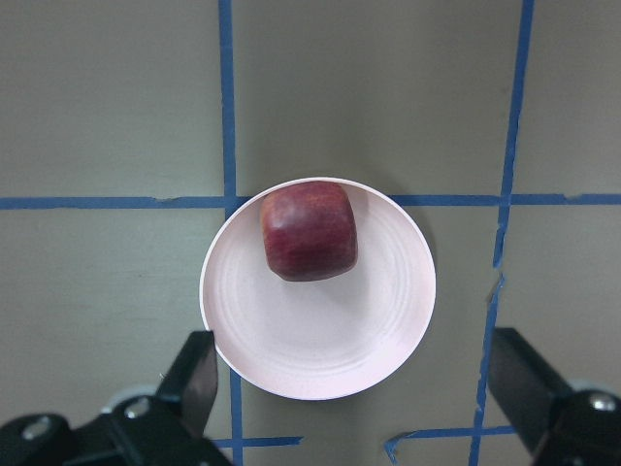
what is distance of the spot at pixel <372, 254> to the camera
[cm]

roughly 40 centimetres

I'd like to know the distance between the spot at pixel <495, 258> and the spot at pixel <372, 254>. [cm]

roughly 12 centimetres

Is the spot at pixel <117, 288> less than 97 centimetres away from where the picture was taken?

yes

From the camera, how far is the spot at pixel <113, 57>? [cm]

roughly 35 centimetres

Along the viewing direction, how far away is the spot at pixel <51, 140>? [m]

roughly 0.36 metres

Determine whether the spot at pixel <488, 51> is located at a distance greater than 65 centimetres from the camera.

no

